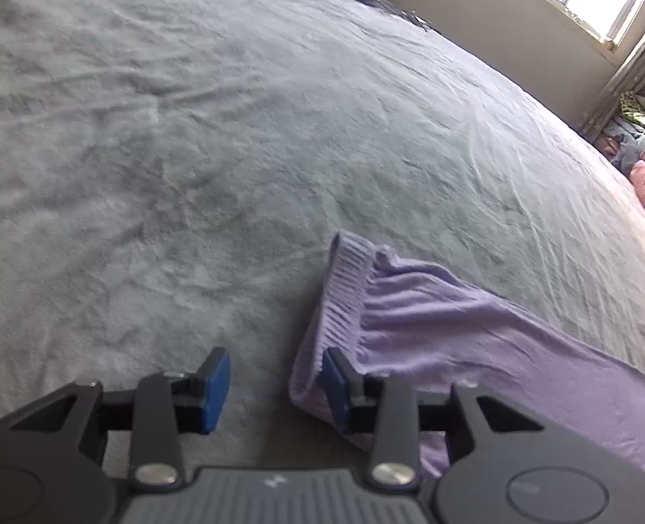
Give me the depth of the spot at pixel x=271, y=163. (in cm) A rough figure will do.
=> 30 cm
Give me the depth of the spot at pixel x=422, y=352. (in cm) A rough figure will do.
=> 22 cm
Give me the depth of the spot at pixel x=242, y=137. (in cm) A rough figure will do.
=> 30 cm
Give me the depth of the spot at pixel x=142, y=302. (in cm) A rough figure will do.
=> 18 cm
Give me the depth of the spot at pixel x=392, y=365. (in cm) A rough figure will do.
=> 20 cm
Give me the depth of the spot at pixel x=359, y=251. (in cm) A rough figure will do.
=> 23 cm
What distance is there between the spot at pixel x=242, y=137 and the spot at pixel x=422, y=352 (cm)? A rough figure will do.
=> 21 cm
